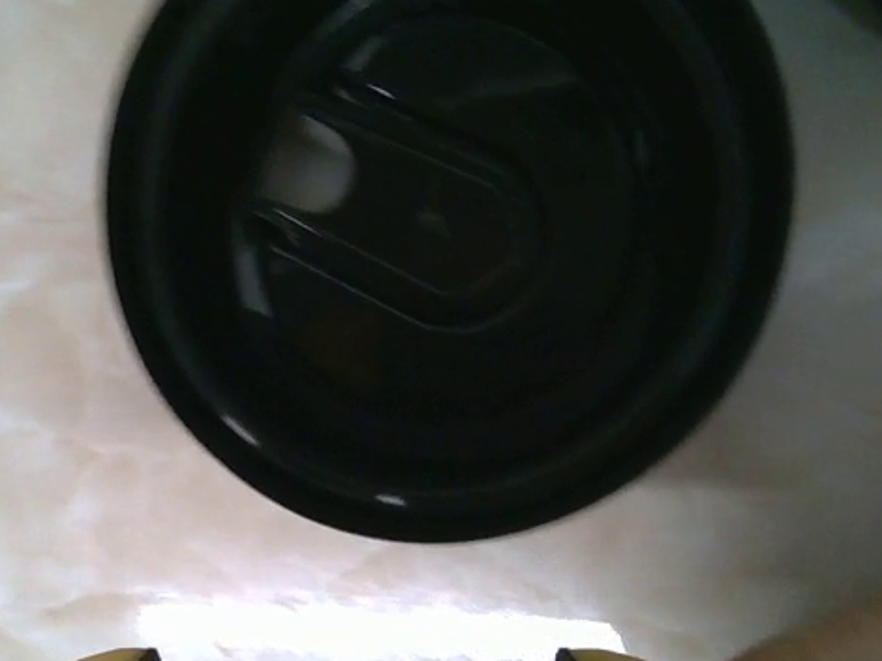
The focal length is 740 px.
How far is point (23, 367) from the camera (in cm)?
14.2
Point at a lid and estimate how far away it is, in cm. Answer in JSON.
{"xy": [449, 205], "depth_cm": 11.6}
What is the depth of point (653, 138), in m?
0.105
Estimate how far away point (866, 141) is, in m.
0.102
